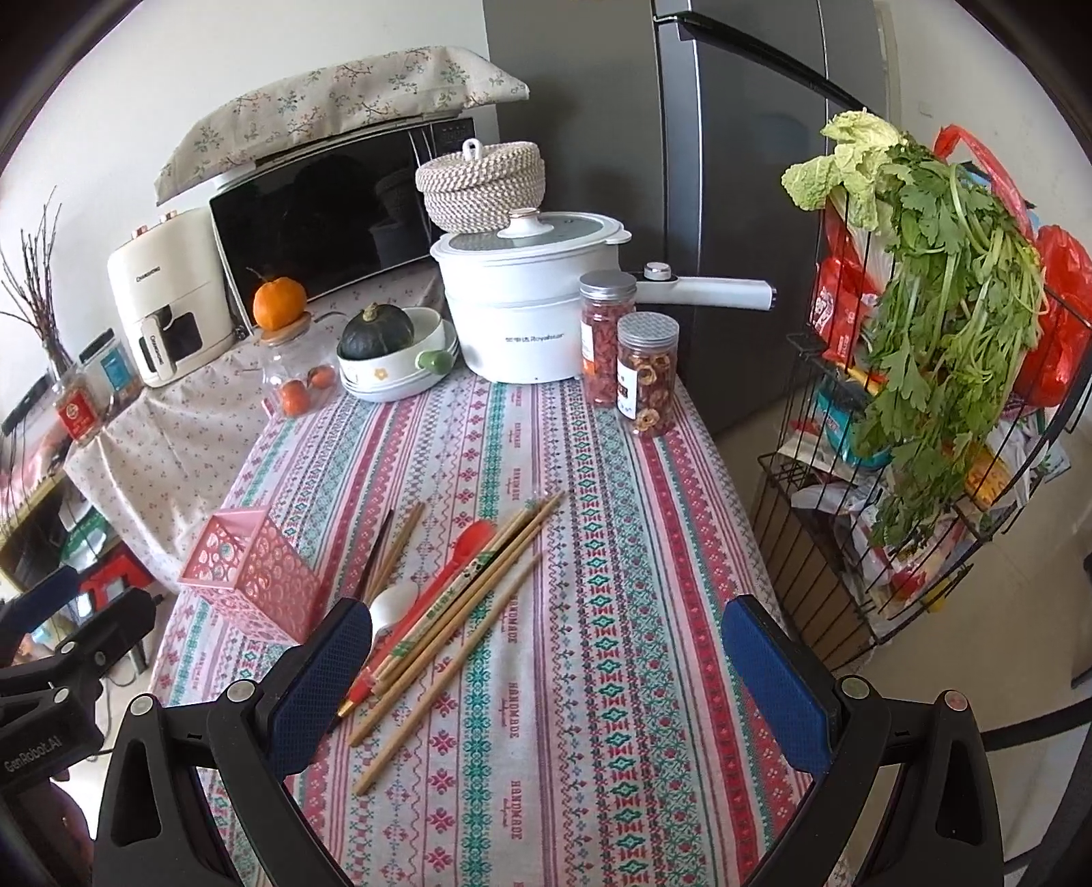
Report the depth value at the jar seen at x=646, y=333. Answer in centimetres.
approximately 35 cm
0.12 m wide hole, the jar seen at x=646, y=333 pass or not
yes
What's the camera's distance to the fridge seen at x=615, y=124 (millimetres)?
approximately 480 mm
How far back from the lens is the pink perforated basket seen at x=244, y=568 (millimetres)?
approximately 230 mm
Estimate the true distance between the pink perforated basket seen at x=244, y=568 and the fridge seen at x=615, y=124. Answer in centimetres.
approximately 74 cm
